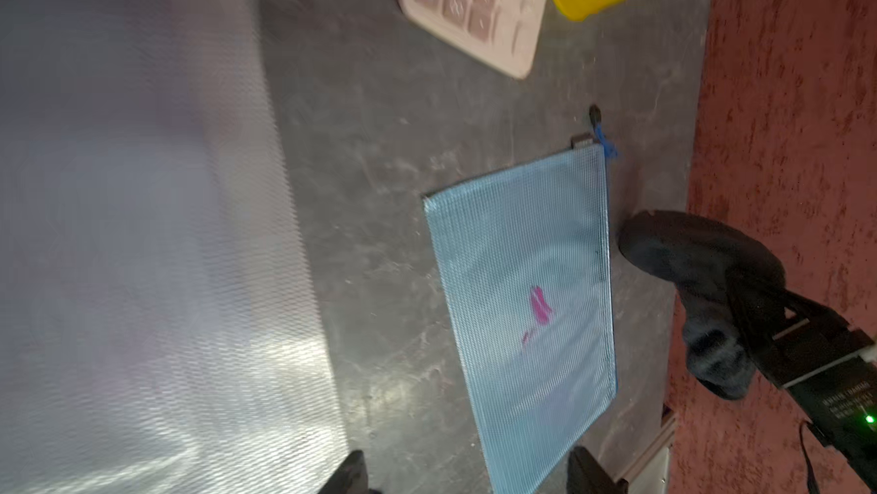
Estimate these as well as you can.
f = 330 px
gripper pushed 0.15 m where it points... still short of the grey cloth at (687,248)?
Yes.

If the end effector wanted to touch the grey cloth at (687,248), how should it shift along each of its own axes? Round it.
Right 23 cm, down 4 cm, forward 26 cm.

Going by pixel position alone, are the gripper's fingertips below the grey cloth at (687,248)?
Yes.

